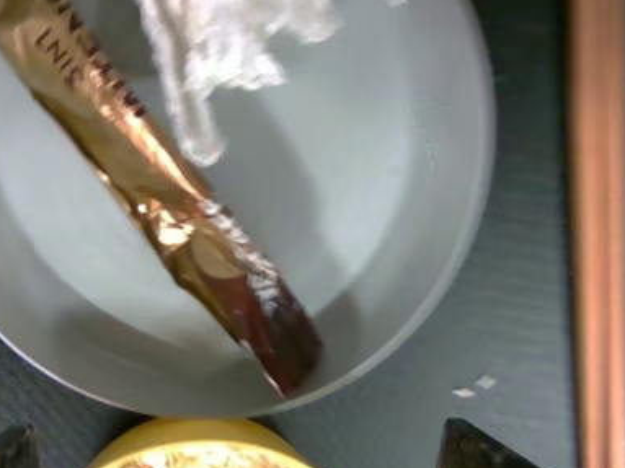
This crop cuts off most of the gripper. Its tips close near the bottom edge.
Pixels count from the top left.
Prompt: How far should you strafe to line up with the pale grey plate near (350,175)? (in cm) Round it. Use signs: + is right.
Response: 4

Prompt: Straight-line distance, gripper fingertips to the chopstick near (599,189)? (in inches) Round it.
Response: 8

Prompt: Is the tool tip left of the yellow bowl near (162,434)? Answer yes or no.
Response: no

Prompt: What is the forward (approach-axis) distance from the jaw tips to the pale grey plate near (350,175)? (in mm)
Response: 124

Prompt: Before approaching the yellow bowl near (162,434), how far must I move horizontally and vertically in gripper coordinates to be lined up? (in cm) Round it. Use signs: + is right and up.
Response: (-3, -7)

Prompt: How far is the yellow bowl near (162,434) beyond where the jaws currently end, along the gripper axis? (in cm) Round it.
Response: 7

